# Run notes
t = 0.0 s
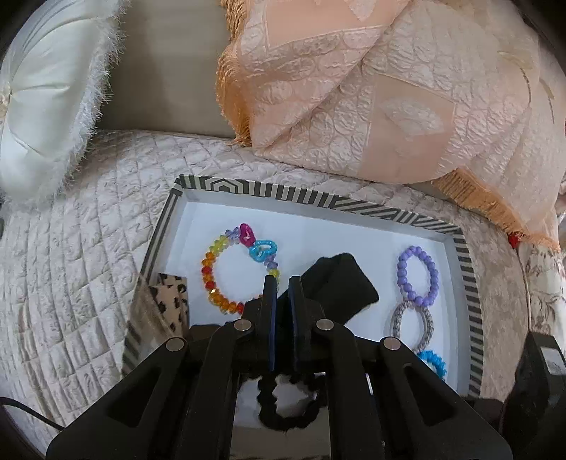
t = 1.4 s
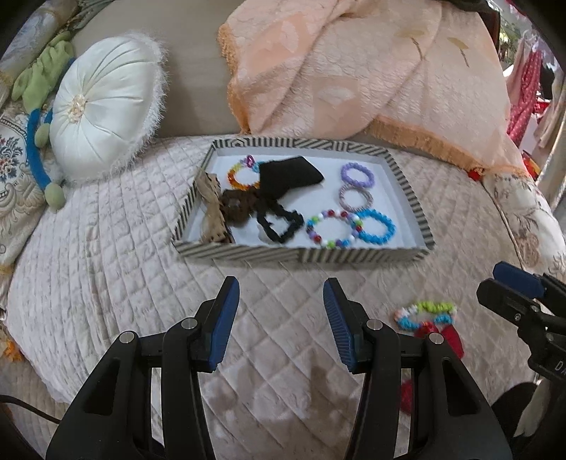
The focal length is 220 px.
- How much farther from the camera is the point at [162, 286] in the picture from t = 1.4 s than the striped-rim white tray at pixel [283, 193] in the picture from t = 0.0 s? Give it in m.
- 0.035 m
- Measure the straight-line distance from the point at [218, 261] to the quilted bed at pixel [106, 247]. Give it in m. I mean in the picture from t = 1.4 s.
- 0.194 m
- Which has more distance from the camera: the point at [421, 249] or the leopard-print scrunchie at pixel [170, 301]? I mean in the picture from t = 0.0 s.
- the point at [421, 249]
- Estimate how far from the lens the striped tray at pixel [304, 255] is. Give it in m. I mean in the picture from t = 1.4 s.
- 0.236 m
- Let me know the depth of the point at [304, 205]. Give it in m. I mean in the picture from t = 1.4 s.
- 0.307 m
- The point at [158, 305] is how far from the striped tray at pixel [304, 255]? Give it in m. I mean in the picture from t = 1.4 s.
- 0.177 m
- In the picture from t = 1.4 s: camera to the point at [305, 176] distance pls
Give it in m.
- 0.309 m
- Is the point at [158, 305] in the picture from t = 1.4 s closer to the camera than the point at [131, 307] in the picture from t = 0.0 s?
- no
